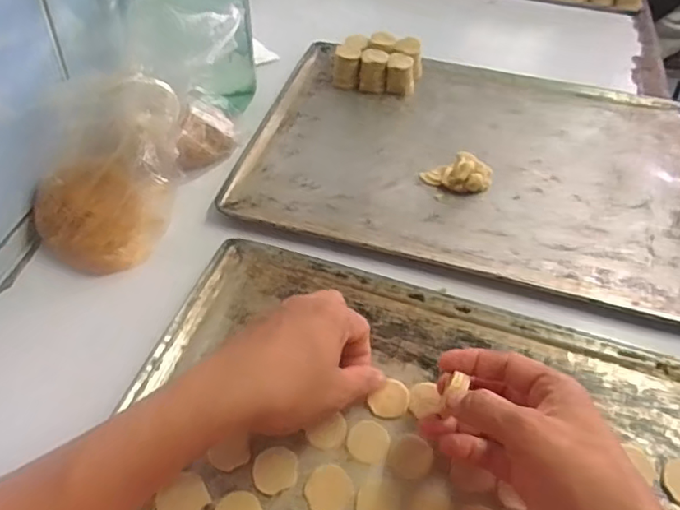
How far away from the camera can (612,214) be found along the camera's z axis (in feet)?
1.856

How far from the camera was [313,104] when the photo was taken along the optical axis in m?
0.665

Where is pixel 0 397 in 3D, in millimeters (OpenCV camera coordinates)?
(-262, 110, 435)

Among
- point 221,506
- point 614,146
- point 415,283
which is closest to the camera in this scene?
point 221,506

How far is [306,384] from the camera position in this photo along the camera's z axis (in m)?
0.336

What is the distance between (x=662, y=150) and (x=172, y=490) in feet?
1.942

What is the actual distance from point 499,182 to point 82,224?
15.91 inches

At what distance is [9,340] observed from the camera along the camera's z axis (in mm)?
453

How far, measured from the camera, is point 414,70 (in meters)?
0.685

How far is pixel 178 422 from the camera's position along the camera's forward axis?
0.299 m

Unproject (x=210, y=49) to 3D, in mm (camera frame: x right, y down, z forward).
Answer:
(-117, -185, 514)

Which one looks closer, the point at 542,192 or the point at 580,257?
the point at 580,257

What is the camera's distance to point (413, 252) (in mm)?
513

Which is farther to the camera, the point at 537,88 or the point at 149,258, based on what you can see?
the point at 537,88

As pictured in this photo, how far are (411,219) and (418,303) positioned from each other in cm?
9.9

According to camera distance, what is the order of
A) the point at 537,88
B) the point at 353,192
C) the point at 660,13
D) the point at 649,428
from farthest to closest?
the point at 660,13 → the point at 537,88 → the point at 353,192 → the point at 649,428

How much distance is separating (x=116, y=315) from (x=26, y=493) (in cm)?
23.7

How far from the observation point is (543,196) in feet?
1.902

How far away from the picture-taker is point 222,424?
12.46 inches

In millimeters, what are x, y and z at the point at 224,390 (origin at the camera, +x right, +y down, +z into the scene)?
(-64, 75, 316)

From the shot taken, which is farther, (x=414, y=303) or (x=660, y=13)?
(x=660, y=13)

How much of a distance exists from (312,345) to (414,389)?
0.395 ft

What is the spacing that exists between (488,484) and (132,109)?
0.404m
